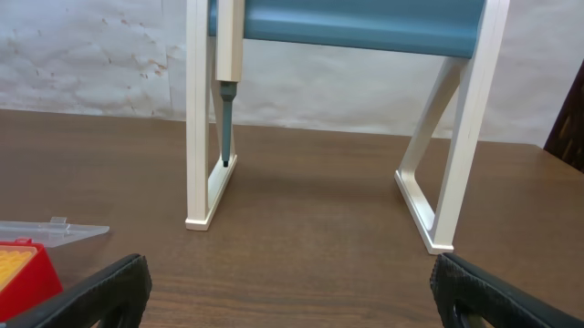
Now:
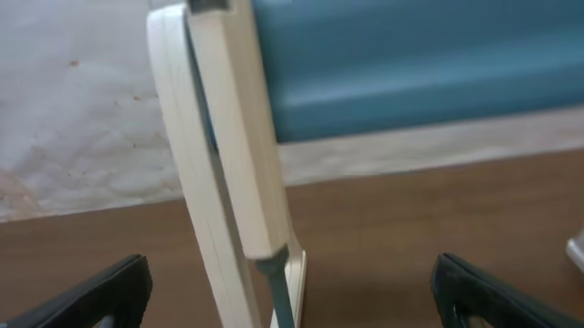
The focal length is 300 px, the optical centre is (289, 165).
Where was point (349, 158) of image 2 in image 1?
[282, 113]
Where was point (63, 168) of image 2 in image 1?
[33, 65]
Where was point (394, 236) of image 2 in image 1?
[299, 158]
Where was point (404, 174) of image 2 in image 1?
[317, 131]
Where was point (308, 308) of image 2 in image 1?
[232, 183]
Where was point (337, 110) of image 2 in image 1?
[273, 29]
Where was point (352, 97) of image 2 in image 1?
[282, 24]
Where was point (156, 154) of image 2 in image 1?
[127, 74]
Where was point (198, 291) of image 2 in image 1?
[151, 168]
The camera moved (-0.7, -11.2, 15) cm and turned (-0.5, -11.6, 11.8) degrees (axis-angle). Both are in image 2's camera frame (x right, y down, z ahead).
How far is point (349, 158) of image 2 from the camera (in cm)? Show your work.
In image 1: (282, 113)
Lens distortion: small
Corrected for the turn = (282, 113) rotated by (0.5, 11.6, -11.8) degrees = (332, 106)
Shift in y = 106 - 158 = -52 px
Pixels from centre = 106 - 165 = -59 px
Depth = (focal length * move down - pixels from centre * move ahead) / shift = (300 * (-11.2) - (-59) * 15) / (-52) = (-3360 - (-885)) / (-52) = -2475 / (-52) = 47.6 cm
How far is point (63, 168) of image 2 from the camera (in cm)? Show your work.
In image 1: (33, 65)
Lens distortion: small
Corrected for the turn = (33, 65) rotated by (0.5, 11.6, -11.8) degrees = (110, 117)
Shift in y = 117 - 168 = -51 px
Pixels from centre = 117 - 165 = -48 px
Depth = (focal length * move down - pixels from centre * move ahead) / shift = (300 * (-11.2) - (-48) * 15) / (-51) = (-3360 - (-720)) / (-51) = -2640 / (-51) = 51.8 cm
